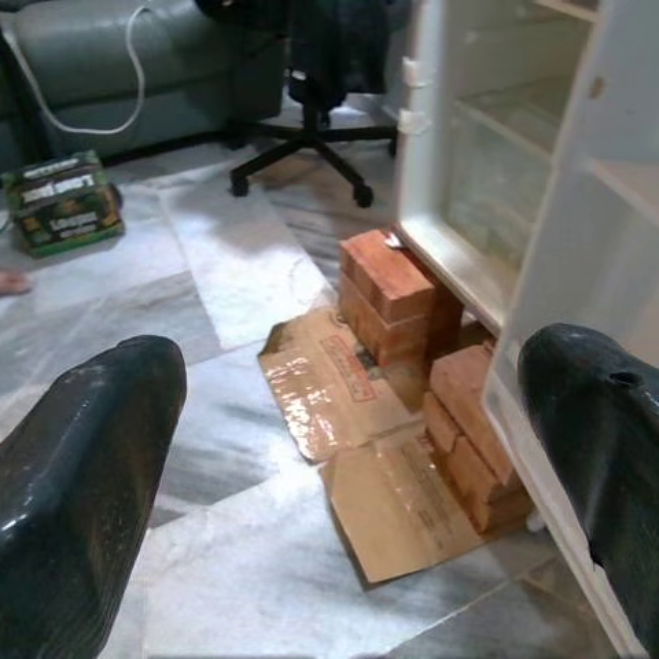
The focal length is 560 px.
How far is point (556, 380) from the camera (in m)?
0.087
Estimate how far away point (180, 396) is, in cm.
10.2
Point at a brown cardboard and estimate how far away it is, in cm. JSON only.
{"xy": [401, 518], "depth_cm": 86.3}
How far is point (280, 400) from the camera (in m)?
1.041
